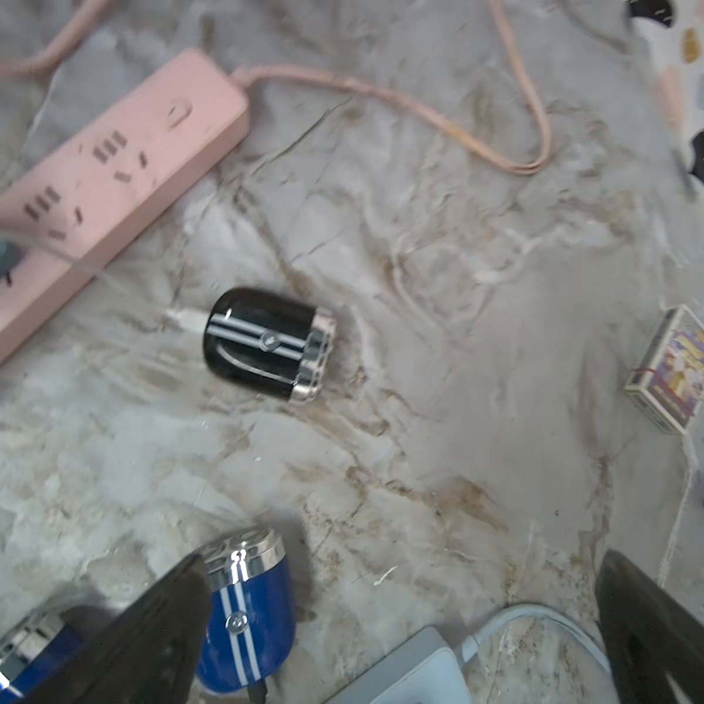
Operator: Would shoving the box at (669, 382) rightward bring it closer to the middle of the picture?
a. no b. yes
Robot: a.
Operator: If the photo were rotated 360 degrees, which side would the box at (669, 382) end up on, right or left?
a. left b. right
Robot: b.
